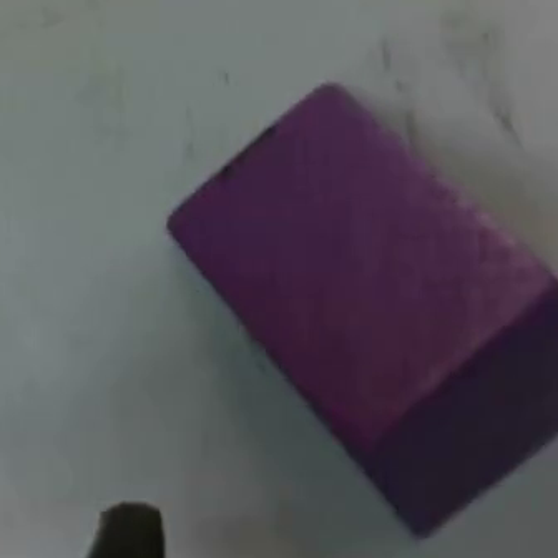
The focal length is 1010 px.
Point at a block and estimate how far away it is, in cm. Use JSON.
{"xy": [382, 306], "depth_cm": 12.1}
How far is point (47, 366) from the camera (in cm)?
14.3
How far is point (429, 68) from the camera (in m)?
0.141
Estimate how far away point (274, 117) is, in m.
0.140
